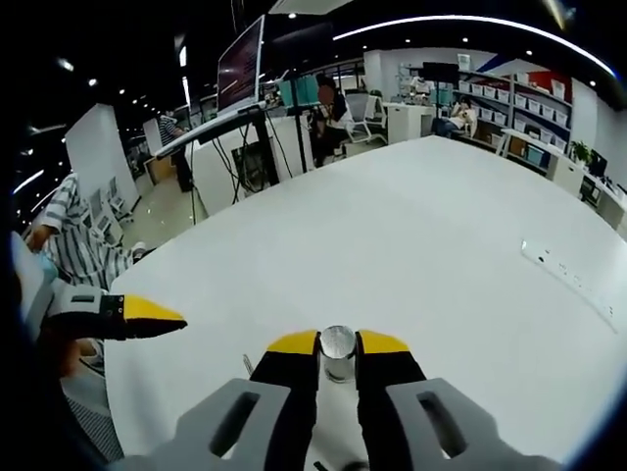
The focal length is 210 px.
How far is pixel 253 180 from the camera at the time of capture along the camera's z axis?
221.2 cm

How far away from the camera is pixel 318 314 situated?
0.184 metres

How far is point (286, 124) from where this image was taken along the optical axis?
1659 mm

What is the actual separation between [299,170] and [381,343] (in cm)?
200.4

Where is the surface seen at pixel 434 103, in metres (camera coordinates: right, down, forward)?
(1.830, -2.307, 2.599)

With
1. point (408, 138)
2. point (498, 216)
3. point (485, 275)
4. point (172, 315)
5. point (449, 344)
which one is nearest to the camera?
point (172, 315)

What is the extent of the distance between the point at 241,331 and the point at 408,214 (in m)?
0.265

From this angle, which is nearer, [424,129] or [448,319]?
[448,319]

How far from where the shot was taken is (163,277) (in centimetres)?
23.7

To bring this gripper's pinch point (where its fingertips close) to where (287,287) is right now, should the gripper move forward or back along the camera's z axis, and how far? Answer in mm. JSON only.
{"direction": "forward", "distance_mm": 86}

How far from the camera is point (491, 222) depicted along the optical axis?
25.6 cm

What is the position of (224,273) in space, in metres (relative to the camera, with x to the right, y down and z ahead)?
(-0.127, 0.042, 0.236)

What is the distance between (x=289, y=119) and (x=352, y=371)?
195.9 cm

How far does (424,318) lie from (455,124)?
13.055 feet

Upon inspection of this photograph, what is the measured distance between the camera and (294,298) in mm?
200

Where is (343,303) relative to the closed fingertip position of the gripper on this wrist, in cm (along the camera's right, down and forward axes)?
(1.2, -0.2, 6.4)

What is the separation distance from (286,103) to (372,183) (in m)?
1.562

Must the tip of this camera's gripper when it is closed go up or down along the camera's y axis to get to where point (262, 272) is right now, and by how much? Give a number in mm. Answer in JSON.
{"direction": "up", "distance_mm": 24}

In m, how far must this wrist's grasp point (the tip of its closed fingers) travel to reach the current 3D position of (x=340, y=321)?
0.052

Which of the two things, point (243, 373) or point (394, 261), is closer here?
point (243, 373)

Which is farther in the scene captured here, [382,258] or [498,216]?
[498,216]

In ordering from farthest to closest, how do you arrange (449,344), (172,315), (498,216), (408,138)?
(408,138), (498,216), (449,344), (172,315)

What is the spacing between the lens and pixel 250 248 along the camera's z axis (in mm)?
267

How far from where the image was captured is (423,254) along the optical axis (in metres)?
0.226

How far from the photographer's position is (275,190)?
40.0cm

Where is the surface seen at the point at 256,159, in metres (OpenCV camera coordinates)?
(-0.791, -0.909, 2.131)

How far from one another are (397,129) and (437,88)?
1.129 m
